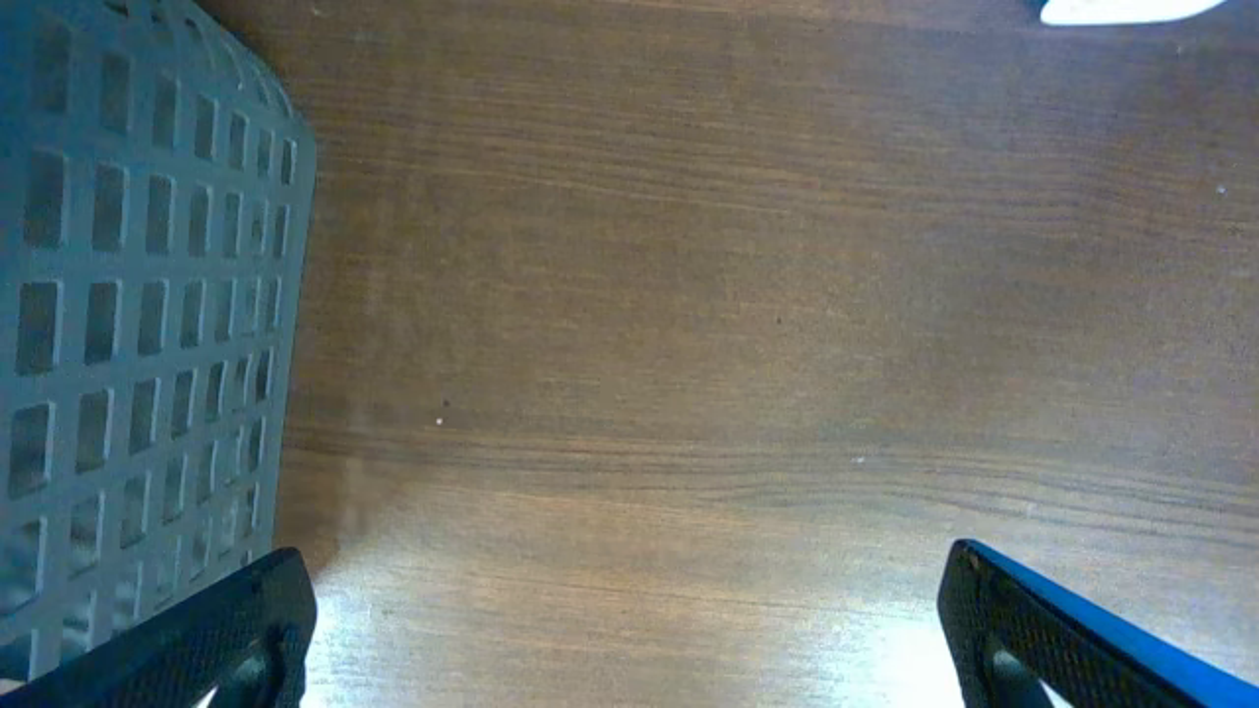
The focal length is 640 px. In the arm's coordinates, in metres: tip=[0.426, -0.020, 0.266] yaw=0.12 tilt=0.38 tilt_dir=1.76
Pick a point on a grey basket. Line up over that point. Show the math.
Grey basket: pixel (160, 144)
Going straight down, the gripper lands at: (642, 376)
Gap right in the picture ≈ -0.170 m
Gap up in the picture ≈ 0.095 m
Picture right, in the arm's axes = (cos(yaw), sin(yaw)) = (cos(0.12), sin(0.12)) = (0.993, 0.120)
Picture up, in the arm's axes = (-sin(yaw), cos(yaw)) = (-0.120, 0.993)
Move = gap right * picture right + gap up * picture up = -0.170 * (0.993, 0.120) + 0.095 * (-0.120, 0.993) = (-0.180, 0.074) m
New position = tip + move = (0.426, -0.020) + (-0.180, 0.074) = (0.246, 0.054) m
Length of the move = sqrt((-0.180)^2 + 0.074^2) = 0.195 m
Lined up before moving (within 0.02 m)? 0.195 >= 0.02, so no
